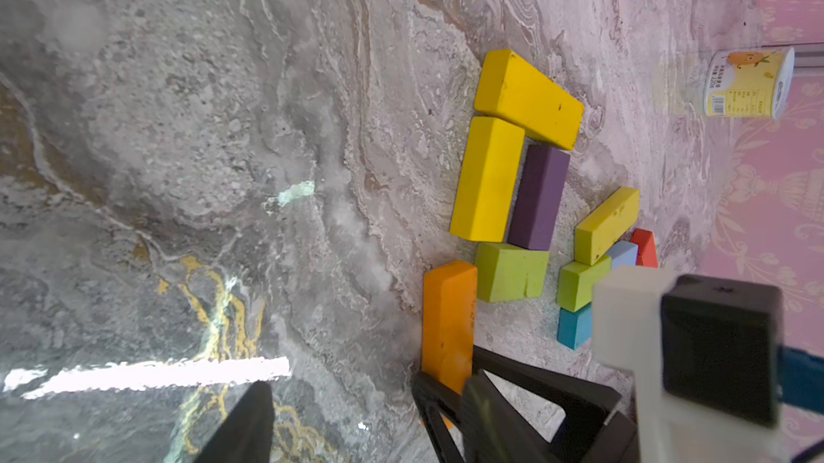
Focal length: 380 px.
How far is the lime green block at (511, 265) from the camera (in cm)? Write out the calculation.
Real size ≈ 3.3 cm
Edge pixels: (510, 300), (512, 245)
Apparent size = √((512 − 510)² + (300 − 245)²) = 55 px
Distance = focal length × real size ÷ apparent size = 380 × 3.3 ÷ 55 = 22.8 cm
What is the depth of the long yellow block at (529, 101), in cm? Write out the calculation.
Real size ≈ 3.2 cm
Edge pixels: (518, 125), (543, 74)
Apparent size = √((543 − 518)² + (125 − 74)²) = 57 px
Distance = focal length × real size ÷ apparent size = 380 × 3.2 ÷ 57 = 21.3 cm
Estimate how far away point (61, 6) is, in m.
0.096
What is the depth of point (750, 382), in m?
0.103
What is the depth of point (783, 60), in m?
0.409
